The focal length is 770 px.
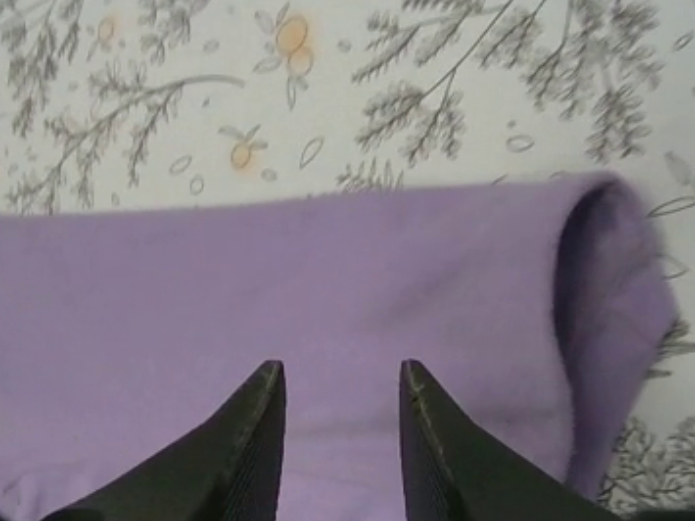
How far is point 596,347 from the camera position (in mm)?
189

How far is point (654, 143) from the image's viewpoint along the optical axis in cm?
18.5

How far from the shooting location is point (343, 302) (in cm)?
23.2

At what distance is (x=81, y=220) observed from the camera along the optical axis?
30.5cm

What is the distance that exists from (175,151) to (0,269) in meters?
0.114

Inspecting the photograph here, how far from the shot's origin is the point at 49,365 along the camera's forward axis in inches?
12.26

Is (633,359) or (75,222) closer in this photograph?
(633,359)

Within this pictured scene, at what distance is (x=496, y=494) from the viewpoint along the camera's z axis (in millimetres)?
83

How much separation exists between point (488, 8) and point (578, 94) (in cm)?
3.6

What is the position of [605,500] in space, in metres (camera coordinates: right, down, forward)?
(0.064, 0.060, 0.190)

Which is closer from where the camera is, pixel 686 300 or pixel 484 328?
pixel 686 300

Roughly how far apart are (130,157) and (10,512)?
16.1cm

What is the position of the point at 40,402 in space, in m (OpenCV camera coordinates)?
(-0.127, 0.059, 0.315)

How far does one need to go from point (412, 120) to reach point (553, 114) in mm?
42

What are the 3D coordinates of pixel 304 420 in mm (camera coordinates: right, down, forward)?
(-13, 50, 239)

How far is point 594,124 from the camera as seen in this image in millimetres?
193

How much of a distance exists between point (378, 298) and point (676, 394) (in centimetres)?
8.4

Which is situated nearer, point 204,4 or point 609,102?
point 609,102

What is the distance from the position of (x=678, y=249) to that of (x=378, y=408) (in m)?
0.093

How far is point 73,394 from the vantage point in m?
0.303

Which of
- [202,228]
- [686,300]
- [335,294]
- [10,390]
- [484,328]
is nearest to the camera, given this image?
[686,300]

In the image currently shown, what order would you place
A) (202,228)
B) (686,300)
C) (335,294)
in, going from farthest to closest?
1. (202,228)
2. (335,294)
3. (686,300)

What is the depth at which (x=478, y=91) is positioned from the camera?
0.694ft
